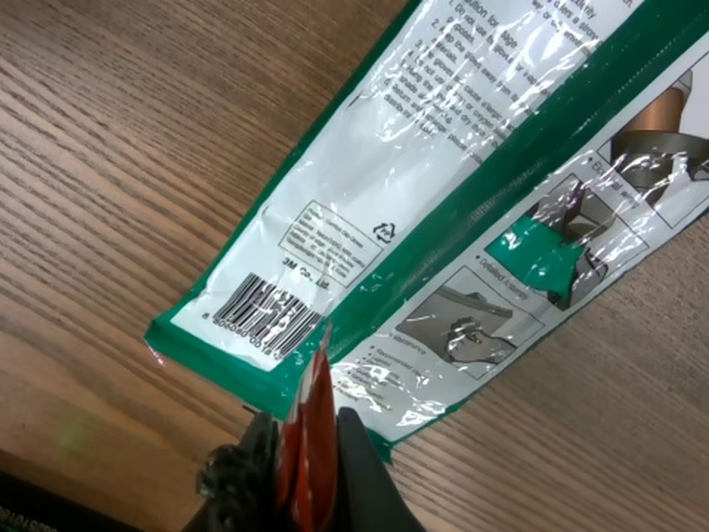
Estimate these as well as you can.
In this image, the depth of pixel (486, 79) is roughly 155 mm.
Seen from the camera, of pixel (528, 223) and pixel (330, 503) the further one is pixel (528, 223).
By my estimate, pixel (587, 223) is 177 mm from the camera.
Looking through the camera, pixel (603, 120) is about 160 mm away.
The image puts pixel (124, 223) at a depth of 189 mm.
Taking depth into account, pixel (136, 178) and pixel (124, 223) are 22 mm apart.
In camera coordinates, pixel (136, 178) has a depth of 180 mm.
